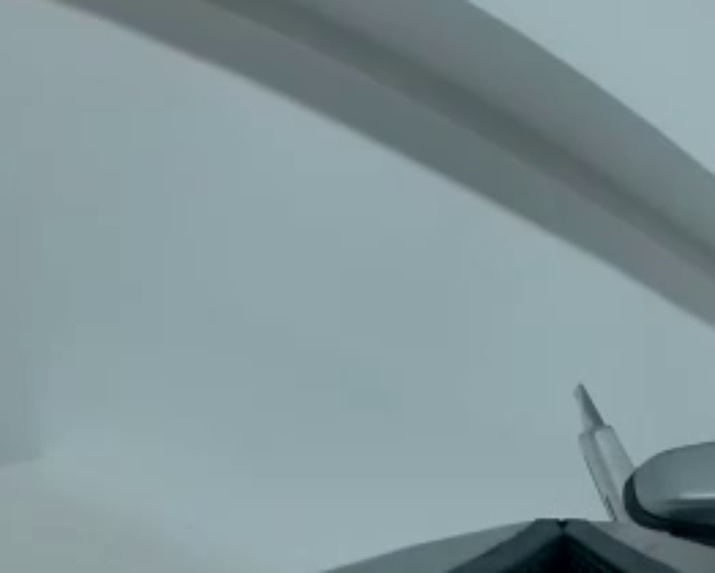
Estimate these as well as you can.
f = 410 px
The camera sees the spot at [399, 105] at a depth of 24.1 inches.
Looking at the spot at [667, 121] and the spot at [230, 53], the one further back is the spot at [230, 53].
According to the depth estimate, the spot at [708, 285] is 23.4 inches from the camera.
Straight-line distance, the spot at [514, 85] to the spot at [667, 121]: 9.5 inches.
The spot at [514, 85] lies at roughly 22.1 inches from the camera.
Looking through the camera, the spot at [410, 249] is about 22.3 inches away.
